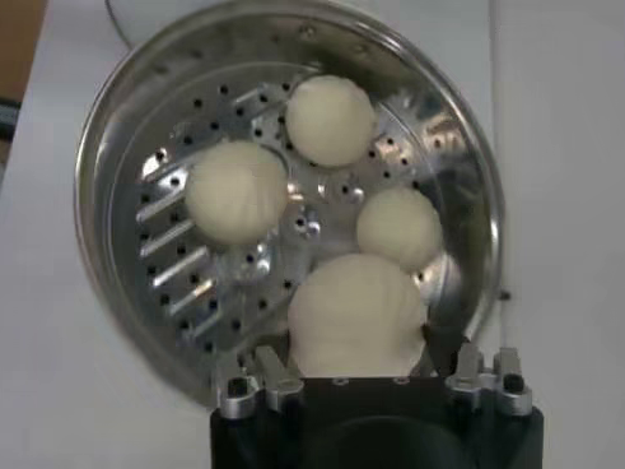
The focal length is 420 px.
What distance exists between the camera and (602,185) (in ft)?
1.85

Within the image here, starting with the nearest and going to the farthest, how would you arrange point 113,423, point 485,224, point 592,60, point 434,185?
point 485,224 → point 434,185 → point 113,423 → point 592,60

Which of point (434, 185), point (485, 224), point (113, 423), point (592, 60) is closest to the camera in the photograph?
point (485, 224)

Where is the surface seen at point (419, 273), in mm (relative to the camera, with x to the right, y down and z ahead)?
(88, 32, 337)

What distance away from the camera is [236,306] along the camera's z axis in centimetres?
32.1

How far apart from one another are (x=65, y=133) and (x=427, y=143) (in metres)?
0.38

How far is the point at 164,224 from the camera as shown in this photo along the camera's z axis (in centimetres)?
31.8

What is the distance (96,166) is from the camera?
0.875ft

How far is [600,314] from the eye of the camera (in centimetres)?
55.5

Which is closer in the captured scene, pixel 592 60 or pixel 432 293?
pixel 432 293

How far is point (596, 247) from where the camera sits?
561 millimetres

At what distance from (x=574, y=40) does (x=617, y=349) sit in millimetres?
448

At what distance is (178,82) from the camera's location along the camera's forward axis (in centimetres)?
32.5

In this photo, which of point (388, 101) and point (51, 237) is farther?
point (51, 237)

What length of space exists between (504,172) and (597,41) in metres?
0.25

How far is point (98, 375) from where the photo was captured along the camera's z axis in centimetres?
41.6

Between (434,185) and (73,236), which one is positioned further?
(73,236)

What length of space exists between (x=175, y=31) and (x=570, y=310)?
56.9 centimetres

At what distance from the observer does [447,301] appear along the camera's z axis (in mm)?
331

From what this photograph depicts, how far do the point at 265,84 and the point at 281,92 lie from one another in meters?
0.01

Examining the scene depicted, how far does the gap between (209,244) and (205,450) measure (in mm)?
234

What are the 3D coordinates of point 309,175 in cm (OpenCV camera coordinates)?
(-0.2, -5.0, 35.5)

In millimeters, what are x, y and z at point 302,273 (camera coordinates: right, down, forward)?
(-8, 31, 338)
